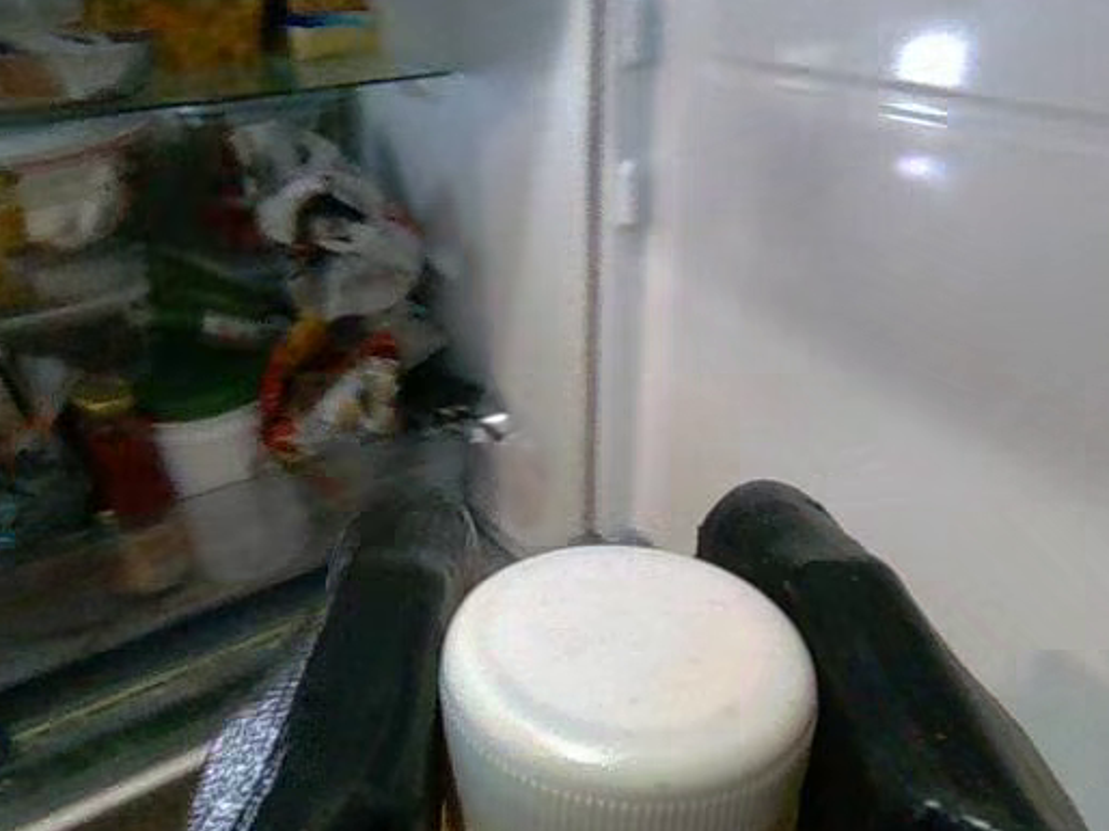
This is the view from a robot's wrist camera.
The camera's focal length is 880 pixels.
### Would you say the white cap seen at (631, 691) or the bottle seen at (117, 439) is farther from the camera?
bottle

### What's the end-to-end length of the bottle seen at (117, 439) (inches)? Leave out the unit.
6.2

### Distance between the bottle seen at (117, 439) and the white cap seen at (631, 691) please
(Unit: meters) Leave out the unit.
0.577

